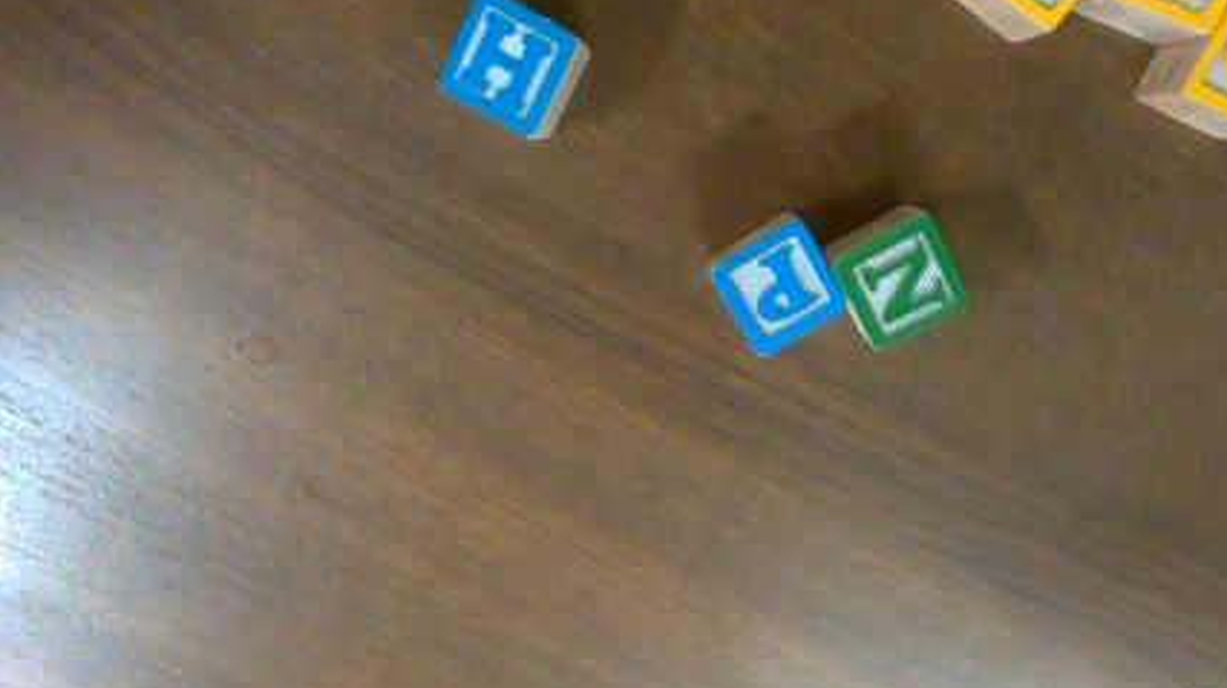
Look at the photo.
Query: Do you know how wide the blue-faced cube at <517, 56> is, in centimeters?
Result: Around 3.4 centimeters.
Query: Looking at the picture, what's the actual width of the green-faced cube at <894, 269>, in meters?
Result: Around 0.029 meters.
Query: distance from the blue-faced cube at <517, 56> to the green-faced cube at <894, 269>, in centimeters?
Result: Around 12.0 centimeters.
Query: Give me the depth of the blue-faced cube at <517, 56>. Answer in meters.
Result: Around 0.254 meters.
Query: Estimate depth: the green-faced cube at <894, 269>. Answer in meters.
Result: Around 0.264 meters.
